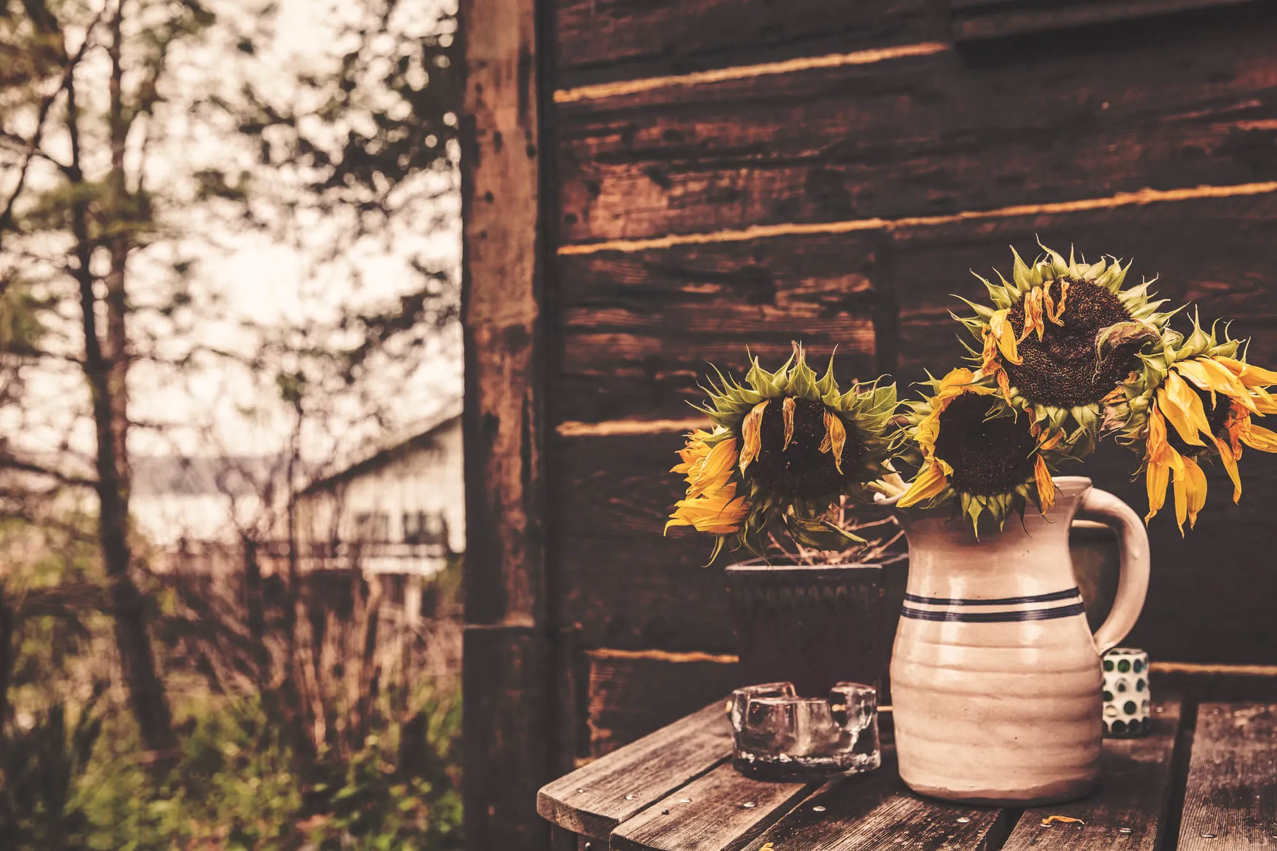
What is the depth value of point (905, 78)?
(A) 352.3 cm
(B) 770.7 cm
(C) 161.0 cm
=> (C)
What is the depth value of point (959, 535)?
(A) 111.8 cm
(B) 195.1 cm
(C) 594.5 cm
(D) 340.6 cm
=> (A)
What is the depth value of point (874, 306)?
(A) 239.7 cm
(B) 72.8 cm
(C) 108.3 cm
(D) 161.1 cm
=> (D)
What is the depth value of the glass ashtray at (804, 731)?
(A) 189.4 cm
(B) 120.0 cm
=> (B)
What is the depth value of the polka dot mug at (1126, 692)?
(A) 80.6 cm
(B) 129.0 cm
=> (B)
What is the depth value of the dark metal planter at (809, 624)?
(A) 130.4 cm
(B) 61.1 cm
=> (A)
